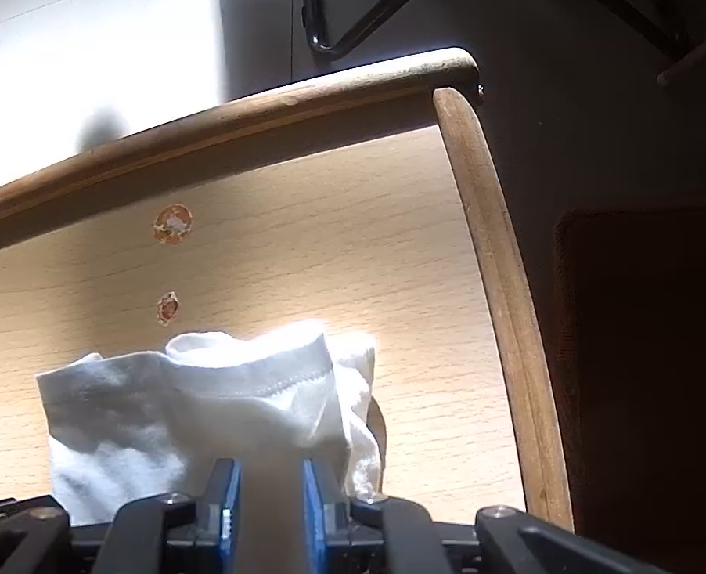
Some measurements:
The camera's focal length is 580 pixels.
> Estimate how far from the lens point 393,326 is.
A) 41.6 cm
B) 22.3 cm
B)
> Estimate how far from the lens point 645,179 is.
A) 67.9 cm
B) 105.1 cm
A)
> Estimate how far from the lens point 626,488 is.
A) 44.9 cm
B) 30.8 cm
A)
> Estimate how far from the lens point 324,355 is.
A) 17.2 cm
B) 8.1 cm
A)
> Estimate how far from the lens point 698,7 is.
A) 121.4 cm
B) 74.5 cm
B)
